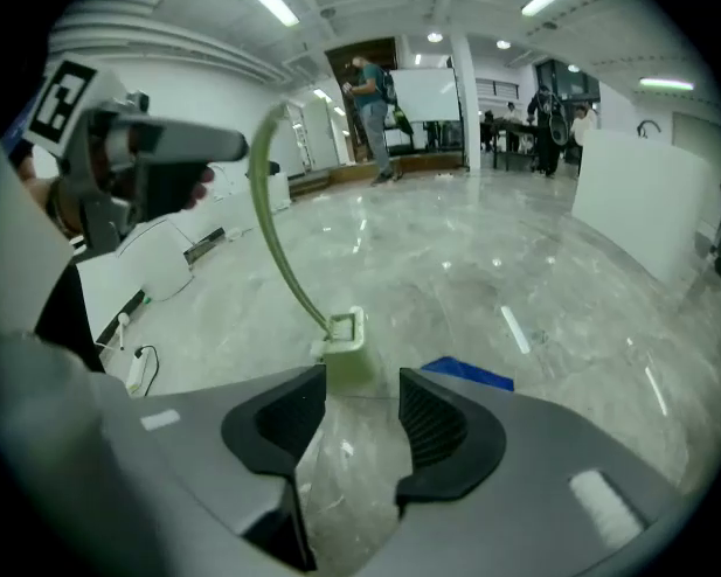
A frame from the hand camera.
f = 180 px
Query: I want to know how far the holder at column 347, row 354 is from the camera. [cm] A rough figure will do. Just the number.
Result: 25
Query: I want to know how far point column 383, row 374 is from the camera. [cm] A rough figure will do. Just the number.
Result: 31
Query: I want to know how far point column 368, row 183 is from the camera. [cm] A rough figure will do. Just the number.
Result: 216
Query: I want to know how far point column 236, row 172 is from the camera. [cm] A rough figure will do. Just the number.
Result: 197
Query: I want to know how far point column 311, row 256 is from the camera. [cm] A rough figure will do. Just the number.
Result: 75
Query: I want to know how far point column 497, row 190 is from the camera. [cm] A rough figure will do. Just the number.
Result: 112
